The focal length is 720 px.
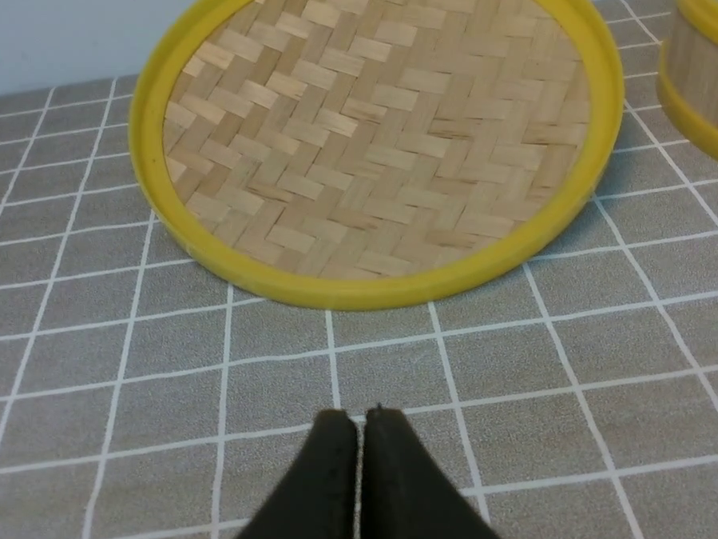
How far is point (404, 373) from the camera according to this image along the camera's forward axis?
0.994ft

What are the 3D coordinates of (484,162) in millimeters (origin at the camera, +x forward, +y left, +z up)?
(384, -66, 56)

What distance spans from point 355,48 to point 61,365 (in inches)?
9.91

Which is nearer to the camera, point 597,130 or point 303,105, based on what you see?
point 597,130

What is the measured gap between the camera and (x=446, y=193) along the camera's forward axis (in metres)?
0.38

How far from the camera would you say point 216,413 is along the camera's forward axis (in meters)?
0.30

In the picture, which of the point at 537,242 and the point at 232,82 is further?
the point at 232,82

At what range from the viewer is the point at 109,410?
0.30 m

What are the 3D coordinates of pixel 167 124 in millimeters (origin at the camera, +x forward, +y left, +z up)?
(402, 107, 81)

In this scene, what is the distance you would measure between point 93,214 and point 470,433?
255mm

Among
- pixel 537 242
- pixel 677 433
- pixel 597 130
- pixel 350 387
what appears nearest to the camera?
pixel 677 433

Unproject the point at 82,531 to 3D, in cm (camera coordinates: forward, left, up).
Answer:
(26.1, 10.1, -9.6)

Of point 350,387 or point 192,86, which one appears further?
point 192,86

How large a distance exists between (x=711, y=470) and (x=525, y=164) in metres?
0.18

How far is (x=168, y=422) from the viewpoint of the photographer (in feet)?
0.97

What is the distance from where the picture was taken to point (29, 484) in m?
0.28

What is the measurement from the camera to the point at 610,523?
24.6 cm

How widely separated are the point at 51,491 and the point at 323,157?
21.7 cm

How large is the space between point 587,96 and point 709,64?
0.06m

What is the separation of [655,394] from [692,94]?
0.640 feet

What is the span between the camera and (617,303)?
321 millimetres

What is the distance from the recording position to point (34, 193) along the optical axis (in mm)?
433

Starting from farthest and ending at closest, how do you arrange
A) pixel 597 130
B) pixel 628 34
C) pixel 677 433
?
pixel 628 34 > pixel 597 130 > pixel 677 433
